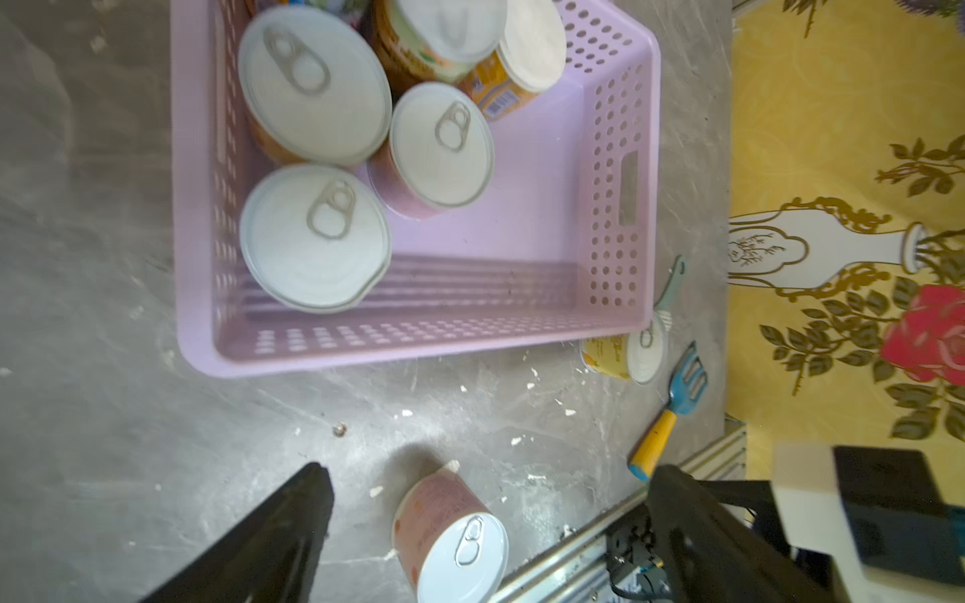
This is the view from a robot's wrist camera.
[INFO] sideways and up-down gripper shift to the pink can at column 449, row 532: 1.0 inches left and 6.4 inches down
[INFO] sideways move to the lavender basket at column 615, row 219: 5.3 inches right
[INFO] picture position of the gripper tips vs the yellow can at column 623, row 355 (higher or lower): lower
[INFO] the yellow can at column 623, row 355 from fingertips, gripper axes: 5.6 inches right, 4.8 inches down and 8.6 inches forward
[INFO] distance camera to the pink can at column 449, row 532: 9.4 inches
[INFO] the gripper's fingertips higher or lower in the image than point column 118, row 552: higher
